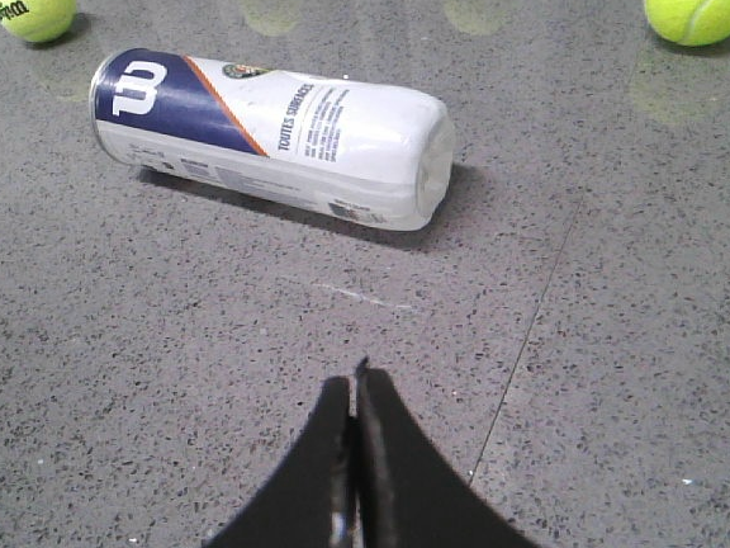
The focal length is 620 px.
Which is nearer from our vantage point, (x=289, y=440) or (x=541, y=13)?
(x=289, y=440)

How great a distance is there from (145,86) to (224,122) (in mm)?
60

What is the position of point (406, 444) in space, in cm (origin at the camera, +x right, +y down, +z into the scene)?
(0.6, 2.3, 8.8)

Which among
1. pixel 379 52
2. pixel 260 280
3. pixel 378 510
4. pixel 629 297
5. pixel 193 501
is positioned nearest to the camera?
pixel 378 510

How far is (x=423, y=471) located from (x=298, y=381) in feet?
0.71

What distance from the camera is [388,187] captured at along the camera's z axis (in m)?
0.30

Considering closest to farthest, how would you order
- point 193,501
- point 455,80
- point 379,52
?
point 193,501 → point 455,80 → point 379,52

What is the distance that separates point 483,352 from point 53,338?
0.22m

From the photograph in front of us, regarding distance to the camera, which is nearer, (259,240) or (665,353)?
(665,353)

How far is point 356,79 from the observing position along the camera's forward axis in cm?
45.3

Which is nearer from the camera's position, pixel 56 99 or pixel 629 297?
pixel 629 297

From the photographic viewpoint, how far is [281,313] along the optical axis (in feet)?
1.05

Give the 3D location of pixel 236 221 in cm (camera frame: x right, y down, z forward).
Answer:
(-7.7, -3.1, 37.0)

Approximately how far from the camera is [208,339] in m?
0.31

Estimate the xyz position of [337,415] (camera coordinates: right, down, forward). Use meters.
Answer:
(-0.004, 0.022, 0.096)

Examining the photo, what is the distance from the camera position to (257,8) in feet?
1.80

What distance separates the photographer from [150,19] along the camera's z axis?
0.56 m

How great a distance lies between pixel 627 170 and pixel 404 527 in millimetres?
330

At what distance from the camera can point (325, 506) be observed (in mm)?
73

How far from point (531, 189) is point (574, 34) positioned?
0.549ft

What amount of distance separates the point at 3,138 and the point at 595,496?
1.506 ft

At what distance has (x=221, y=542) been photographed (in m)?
0.07

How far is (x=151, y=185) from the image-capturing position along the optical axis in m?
0.40
